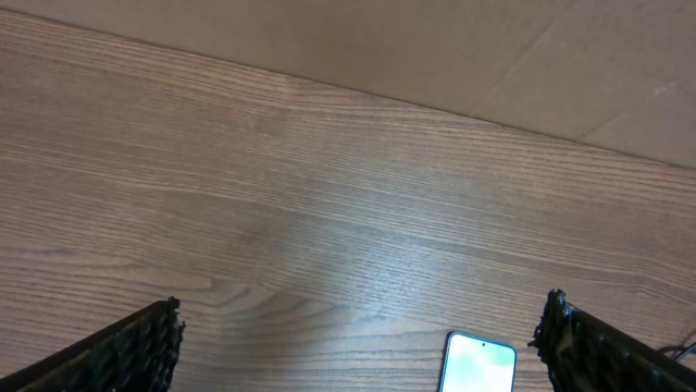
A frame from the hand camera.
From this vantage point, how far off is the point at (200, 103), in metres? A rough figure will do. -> It's about 0.42 metres away.
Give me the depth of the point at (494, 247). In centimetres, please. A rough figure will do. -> About 41 centimetres from the camera.
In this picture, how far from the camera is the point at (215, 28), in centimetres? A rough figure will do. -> Roughly 39 centimetres.
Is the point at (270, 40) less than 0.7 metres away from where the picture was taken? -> yes
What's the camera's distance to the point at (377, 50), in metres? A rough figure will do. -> The camera is 0.37 metres from the point at (377, 50).
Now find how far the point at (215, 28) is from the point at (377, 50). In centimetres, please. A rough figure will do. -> My estimate is 18 centimetres.
